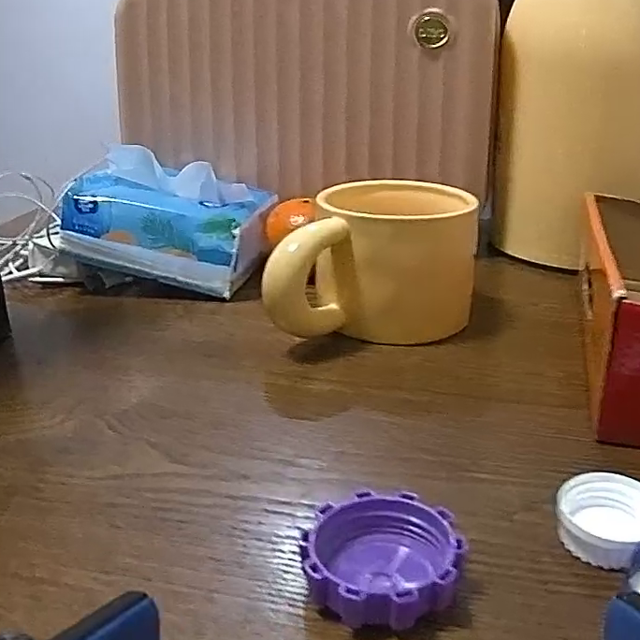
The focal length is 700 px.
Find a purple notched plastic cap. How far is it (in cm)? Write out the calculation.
Pixel: (380, 560)
Endpoints: (301, 558), (462, 562)
Span in the image = sqrt((462 - 301)^2 + (562 - 558)^2) = 161 px
True span: about 5.2 cm
Depth = focal length * true span / span in the image = 700 * 5.2 / 161 = 22.6 cm
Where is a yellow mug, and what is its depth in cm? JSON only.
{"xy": [390, 248], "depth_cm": 37.2}
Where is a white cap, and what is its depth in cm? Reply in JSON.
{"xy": [603, 514], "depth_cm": 25.1}
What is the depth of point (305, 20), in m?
0.459
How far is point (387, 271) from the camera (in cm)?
38.1
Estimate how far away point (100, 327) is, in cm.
42.5
